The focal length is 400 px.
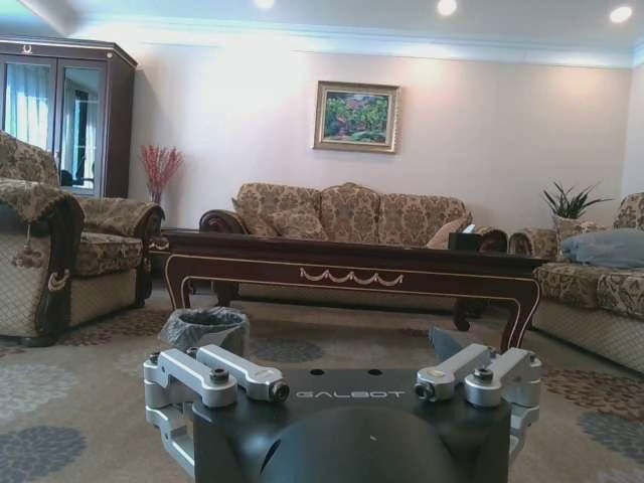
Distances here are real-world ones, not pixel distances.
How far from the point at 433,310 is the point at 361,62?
2426 millimetres

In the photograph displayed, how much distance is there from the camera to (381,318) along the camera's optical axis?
8.617 feet

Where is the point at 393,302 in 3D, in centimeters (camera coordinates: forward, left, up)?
(275.4, -53.7, -40.8)

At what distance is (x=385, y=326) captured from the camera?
2394 millimetres

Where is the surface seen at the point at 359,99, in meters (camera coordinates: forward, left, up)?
(3.745, -0.407, 1.380)

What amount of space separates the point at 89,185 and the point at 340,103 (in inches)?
95.48

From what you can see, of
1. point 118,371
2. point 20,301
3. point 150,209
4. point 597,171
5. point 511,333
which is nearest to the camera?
point 118,371

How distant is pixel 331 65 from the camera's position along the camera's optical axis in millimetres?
3762

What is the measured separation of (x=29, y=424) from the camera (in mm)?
1009

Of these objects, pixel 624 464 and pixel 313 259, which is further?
pixel 313 259

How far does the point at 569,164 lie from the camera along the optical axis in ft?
12.214

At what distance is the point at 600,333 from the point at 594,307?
12.7cm

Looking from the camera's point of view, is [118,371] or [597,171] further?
[597,171]

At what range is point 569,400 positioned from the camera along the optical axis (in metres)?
1.407

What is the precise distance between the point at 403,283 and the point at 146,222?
1.585 metres

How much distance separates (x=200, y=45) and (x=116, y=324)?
9.581 ft

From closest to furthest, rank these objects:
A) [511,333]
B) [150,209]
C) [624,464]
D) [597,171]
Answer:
1. [624,464]
2. [511,333]
3. [150,209]
4. [597,171]

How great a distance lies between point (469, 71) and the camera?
147.22 inches

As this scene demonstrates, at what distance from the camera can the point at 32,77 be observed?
135.21 inches

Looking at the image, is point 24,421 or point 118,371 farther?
point 118,371

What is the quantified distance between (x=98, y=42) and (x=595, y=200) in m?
4.637

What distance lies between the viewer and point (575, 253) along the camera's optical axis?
218.4cm

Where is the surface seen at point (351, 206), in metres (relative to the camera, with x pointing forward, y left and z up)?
(3.498, -0.307, 0.329)
